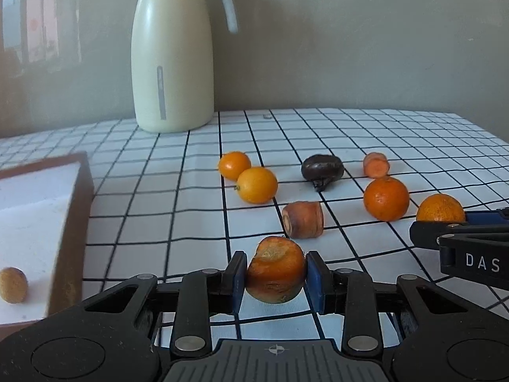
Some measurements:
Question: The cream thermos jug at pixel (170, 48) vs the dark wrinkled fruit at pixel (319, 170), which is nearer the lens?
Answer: The dark wrinkled fruit, by the look of it.

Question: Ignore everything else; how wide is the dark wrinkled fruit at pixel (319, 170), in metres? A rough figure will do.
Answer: Somewhere near 0.04 metres.

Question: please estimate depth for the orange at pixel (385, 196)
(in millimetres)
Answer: I'd estimate 241 millimetres.

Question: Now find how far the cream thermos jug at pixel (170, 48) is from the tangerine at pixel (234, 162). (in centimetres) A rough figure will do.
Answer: Just about 21 centimetres.

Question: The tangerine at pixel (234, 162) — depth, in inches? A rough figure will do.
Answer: 12 inches.

